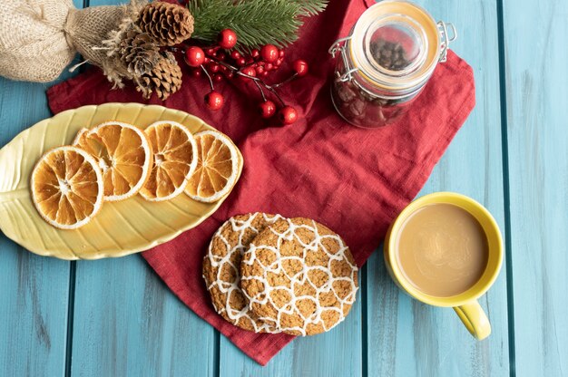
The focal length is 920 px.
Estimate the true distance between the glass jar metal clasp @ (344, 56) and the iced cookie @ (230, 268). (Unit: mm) 180 mm
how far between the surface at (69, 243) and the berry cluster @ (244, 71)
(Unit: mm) 184 mm
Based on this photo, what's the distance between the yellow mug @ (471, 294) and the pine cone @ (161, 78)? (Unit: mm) 272 mm
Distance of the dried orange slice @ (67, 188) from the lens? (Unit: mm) 681 mm
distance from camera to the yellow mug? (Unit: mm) 648 mm
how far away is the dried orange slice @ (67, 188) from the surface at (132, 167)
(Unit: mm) 51 mm
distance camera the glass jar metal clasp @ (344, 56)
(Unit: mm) 658 mm
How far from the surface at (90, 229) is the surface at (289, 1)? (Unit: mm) 227 mm
